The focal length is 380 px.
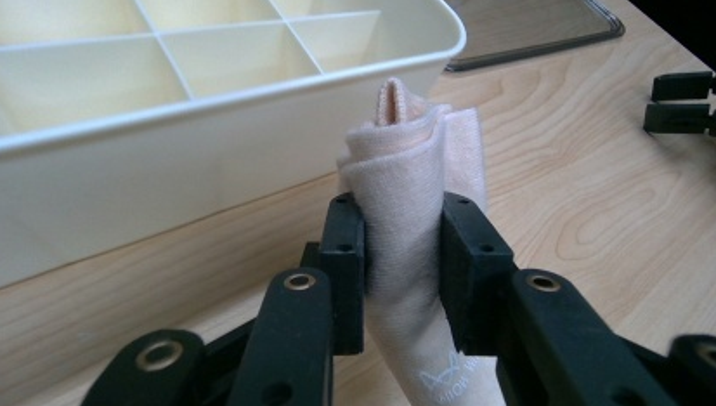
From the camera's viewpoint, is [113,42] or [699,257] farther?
[699,257]

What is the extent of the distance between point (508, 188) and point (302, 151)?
0.141 metres

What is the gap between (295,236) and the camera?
0.178m

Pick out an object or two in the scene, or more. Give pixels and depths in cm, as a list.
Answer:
- rolled pink cloth (411,158): 8.2 cm

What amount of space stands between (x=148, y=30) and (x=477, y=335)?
168 millimetres

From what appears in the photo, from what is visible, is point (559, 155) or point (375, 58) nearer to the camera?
point (375, 58)

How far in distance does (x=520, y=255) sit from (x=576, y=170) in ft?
0.319

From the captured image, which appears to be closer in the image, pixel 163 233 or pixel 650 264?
pixel 163 233

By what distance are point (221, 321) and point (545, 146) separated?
0.239 m

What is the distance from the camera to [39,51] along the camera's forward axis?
0.429 ft

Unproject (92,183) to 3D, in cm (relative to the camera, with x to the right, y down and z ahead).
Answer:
(-7.6, -0.6, 10.8)

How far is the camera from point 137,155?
0.108 m

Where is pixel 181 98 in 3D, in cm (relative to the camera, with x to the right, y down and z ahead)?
(-6.8, -4.1, 14.6)

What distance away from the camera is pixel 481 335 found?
0.075m

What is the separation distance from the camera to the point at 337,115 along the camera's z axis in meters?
0.147

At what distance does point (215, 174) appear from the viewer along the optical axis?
0.458 ft

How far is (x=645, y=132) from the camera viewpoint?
316 millimetres

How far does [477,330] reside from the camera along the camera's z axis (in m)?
0.075
